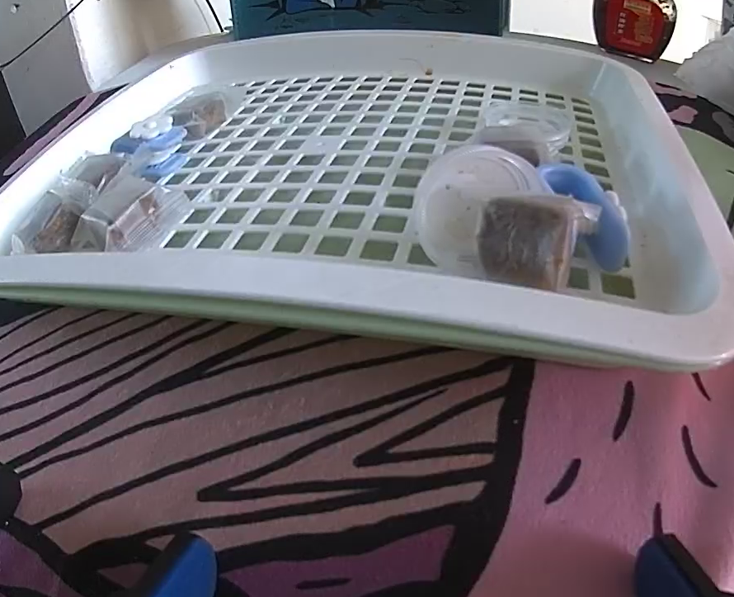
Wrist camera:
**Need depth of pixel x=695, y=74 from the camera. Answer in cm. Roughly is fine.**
30 cm

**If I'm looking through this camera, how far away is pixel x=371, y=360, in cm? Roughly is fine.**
15 cm

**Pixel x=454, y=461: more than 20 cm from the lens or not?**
no

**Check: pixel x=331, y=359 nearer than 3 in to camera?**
no

